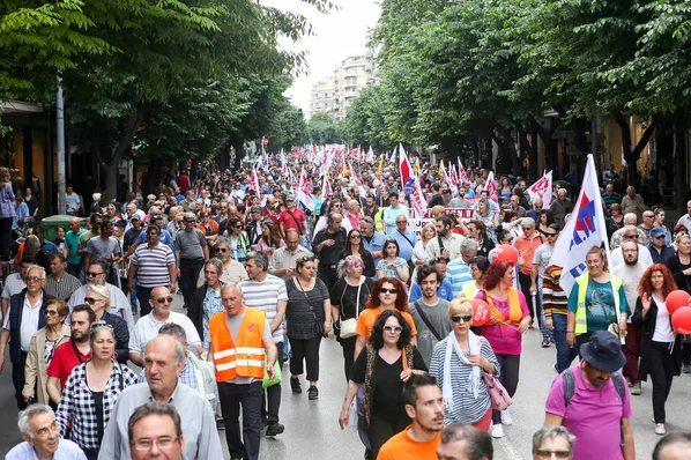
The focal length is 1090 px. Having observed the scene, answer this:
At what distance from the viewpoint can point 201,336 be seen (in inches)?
424

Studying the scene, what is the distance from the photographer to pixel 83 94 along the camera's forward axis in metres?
13.9

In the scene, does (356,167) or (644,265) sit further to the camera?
(356,167)

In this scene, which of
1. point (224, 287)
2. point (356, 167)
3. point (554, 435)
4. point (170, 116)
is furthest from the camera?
point (356, 167)

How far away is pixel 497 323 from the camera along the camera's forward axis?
9.10 metres

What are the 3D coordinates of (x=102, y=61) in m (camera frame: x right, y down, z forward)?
(-2.98, -2.06, 13.32)

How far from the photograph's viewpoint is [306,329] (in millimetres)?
10852

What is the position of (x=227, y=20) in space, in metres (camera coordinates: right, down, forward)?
(-1.43, -2.53, 13.13)

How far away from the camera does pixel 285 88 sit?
67.6 m

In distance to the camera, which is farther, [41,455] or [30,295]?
[30,295]

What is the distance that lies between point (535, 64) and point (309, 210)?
751 centimetres

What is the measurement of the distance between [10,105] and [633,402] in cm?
1964

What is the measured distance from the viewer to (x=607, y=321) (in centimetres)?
934

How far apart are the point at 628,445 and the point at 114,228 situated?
10594 mm

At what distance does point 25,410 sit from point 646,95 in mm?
17388

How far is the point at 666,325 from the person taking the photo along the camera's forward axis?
32.9 ft

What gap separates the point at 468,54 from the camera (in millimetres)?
37656

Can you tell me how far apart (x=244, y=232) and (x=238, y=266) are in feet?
13.3

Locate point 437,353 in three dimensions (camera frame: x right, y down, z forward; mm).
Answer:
(639, 855, 7570)

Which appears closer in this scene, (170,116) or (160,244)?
(160,244)

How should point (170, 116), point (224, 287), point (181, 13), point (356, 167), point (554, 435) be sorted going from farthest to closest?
1. point (356, 167)
2. point (170, 116)
3. point (181, 13)
4. point (224, 287)
5. point (554, 435)

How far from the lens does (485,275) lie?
30.5 ft

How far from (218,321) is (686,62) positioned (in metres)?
12.8
